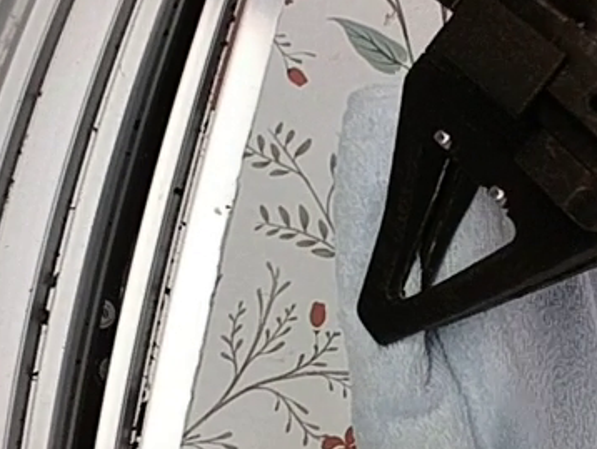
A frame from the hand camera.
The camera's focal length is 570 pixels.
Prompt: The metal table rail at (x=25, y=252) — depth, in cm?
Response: 19.8 centimeters

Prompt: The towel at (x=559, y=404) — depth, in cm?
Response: 17.7 centimeters

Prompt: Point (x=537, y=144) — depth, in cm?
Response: 10.1 centimeters

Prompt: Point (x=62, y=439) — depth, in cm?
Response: 20.0 centimeters

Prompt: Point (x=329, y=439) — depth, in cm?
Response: 18.6 centimeters

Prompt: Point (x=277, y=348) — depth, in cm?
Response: 19.1 centimeters

